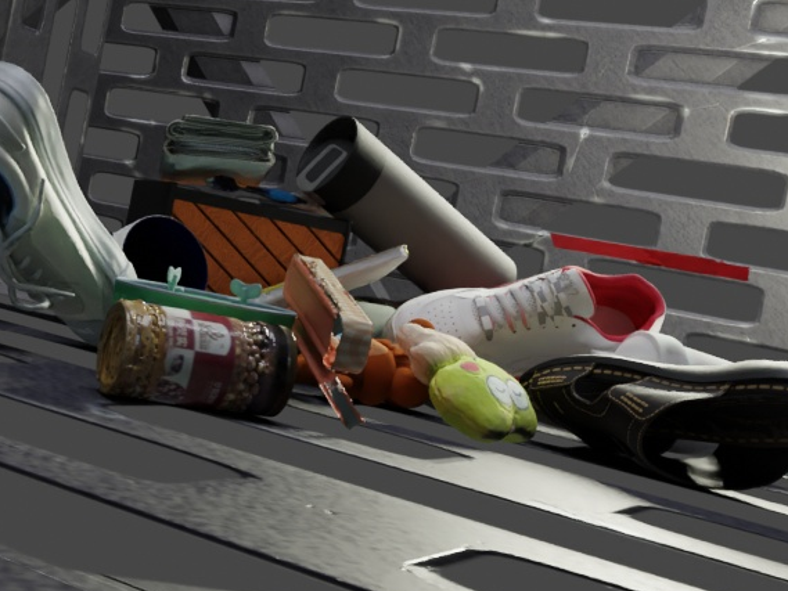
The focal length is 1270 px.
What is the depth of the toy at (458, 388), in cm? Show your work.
Edge pixels: (396, 335), (536, 431)
Actual size parallel to the image plane ≈ 11.9 cm
Size in the image = √((536 - 396)² + (431 - 335)²) = 170 px
Distance = focal length × actual size / size in the image = 1270 × 11.9 / 170 = 88.9 cm
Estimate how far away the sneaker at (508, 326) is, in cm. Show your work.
Edge pixels: (389, 335), (653, 285)
Actual size parallel to the image plane ≈ 22.1 cm
Size in the image = √((653 - 389)² + (335 - 285)²) = 269 px
Distance = focal length × actual size / size in the image = 1270 × 22.1 / 269 = 104.3 cm
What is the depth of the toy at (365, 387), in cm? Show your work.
Edge pixels: (296, 368), (426, 385)
Actual size parallel to the image plane ≈ 9.9 cm
Size in the image = √((426 - 296)² + (385 - 368)²) = 131 px
Distance = focal length × actual size / size in the image = 1270 × 9.9 / 131 = 96.0 cm
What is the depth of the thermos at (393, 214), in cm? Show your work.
Edge pixels: (322, 127), (500, 286)
Actual size parallel to the image plane ≈ 23.1 cm
Size in the image = √((500 - 322)² + (286 - 127)²) = 239 px
Distance = focal length × actual size / size in the image = 1270 × 23.1 / 239 = 122.7 cm
